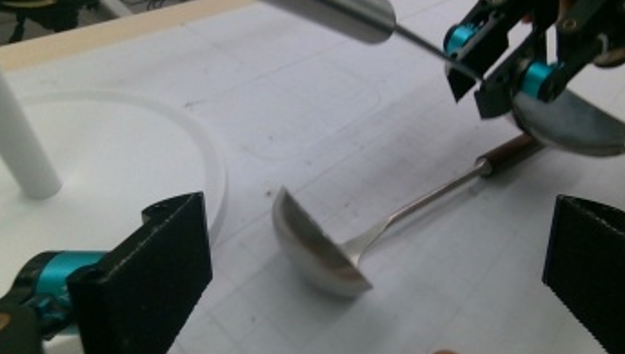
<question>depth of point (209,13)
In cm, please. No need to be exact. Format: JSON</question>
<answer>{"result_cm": 45}</answer>
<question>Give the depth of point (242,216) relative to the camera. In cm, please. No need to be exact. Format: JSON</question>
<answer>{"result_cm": 25}</answer>
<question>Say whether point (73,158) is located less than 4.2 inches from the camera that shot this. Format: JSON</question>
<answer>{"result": false}</answer>
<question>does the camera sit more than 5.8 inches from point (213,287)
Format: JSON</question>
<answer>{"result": true}</answer>
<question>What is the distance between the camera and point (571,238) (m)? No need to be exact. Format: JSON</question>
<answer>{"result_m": 0.08}</answer>
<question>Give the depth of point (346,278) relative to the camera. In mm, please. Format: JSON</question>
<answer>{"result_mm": 180}</answer>
